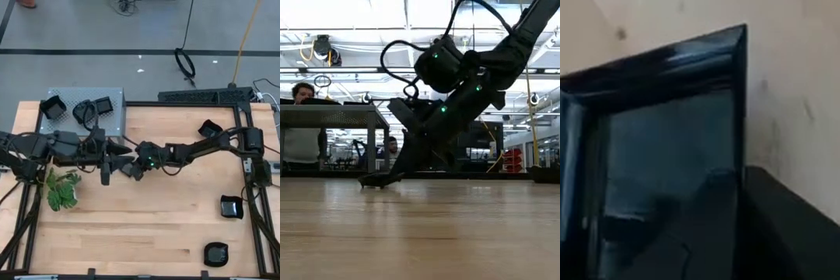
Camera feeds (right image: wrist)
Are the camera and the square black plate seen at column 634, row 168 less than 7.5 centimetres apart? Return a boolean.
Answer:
False
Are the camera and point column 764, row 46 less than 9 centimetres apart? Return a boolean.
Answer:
False
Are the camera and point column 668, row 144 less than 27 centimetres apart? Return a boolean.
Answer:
True
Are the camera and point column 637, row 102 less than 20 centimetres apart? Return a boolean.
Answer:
True
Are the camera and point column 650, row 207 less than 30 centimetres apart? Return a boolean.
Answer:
True
